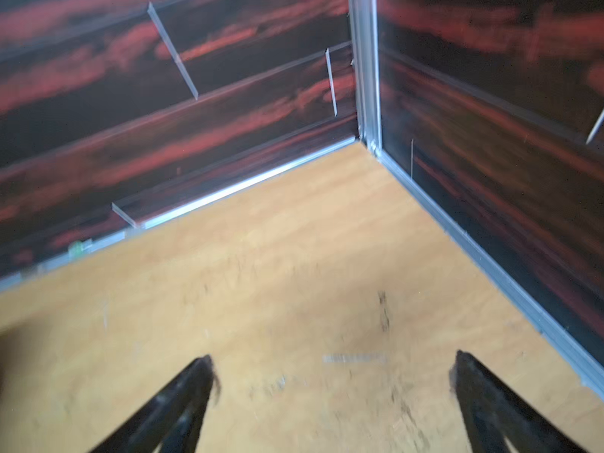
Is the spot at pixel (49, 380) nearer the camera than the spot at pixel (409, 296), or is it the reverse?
spot at pixel (409, 296)
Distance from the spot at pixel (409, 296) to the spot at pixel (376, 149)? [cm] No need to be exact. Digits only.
34
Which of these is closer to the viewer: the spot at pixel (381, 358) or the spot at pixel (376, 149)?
spot at pixel (381, 358)
